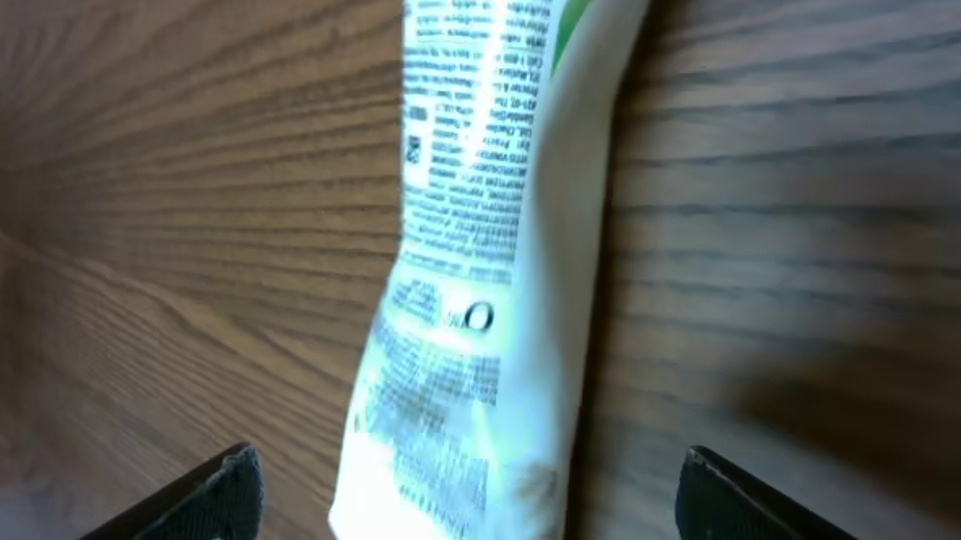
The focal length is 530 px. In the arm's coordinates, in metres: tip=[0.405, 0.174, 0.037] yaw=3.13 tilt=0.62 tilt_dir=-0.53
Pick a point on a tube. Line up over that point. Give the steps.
Tube: pixel (483, 412)
Spot straight below the gripper: (515, 436)
Error right in the image ≈ -0.007 m
Error up in the image ≈ 0.005 m
Image right, in the arm's axes = (cos(yaw), sin(yaw)) = (cos(3.13), sin(3.13)) = (-1.000, 0.012)
Image up, in the arm's axes = (-sin(yaw), cos(yaw)) = (-0.012, -1.000)
Move = error right * image right + error up * image up = -0.007 * (-1.000, 0.012) + 0.005 * (-0.012, -1.000) = (0.007, -0.005) m
New position = tip + move = (0.405, 0.174) + (0.007, -0.005) = (0.412, 0.169) m
Length of the move = sqrt(0.007^2 + (-0.005)^2) = 0.009 m
Lined up to begin with (within 0.02 m)? 0.009 < 0.02, so yes
